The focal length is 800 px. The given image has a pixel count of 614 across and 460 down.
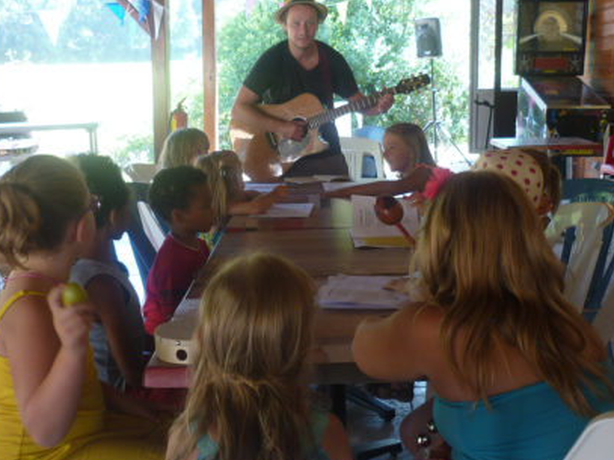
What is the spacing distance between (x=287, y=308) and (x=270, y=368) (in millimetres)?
93

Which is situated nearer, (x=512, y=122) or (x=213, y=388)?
(x=213, y=388)

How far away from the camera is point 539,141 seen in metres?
6.12

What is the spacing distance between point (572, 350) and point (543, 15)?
752 cm

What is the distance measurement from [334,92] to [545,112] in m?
3.94

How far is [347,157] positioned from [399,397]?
121 inches

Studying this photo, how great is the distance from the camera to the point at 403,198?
301 cm

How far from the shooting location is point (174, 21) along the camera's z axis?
2168 centimetres

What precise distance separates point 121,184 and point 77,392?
1.03 metres

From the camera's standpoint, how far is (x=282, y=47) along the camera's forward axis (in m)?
4.05

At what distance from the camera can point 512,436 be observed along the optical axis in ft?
4.14

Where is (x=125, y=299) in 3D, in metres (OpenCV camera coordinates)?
(-0.46, 0.17, 2.02)

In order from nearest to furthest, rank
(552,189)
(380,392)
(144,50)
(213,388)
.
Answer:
(213,388) < (552,189) < (380,392) < (144,50)

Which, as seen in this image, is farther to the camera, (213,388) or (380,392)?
(380,392)

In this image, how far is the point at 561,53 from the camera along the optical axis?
321 inches

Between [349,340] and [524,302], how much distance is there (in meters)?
0.36

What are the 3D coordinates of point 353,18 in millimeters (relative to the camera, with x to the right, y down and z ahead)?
(865, -3908, 14675)

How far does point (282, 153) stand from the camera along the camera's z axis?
4.49 meters

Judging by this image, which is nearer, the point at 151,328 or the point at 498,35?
the point at 151,328

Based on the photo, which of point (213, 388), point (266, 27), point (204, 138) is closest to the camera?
point (213, 388)

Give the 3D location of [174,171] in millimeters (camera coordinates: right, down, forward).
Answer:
(-418, -186, 2516)

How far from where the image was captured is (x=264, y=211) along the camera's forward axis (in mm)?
2977

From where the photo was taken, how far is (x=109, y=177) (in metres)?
2.29
